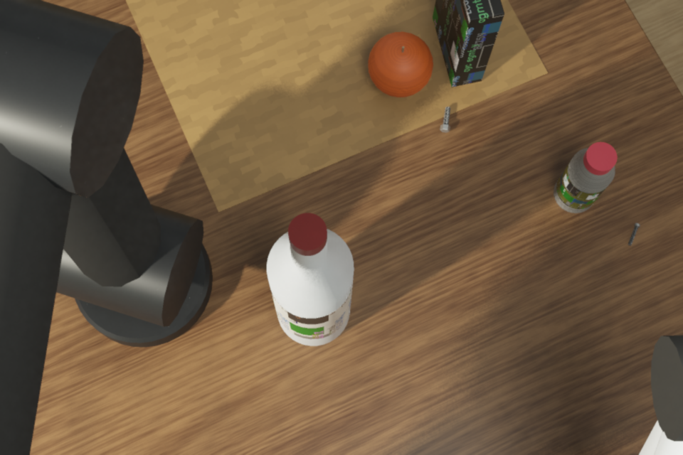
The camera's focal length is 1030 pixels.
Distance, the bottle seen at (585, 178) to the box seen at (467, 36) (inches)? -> 7 in
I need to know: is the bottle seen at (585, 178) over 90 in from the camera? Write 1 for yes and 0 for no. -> 0
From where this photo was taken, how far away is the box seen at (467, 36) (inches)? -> 40 in
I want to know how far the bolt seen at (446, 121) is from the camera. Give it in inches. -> 44 in
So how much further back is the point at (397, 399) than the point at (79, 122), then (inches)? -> 19 in
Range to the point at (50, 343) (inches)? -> 42 in
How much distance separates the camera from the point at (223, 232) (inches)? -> 43 in
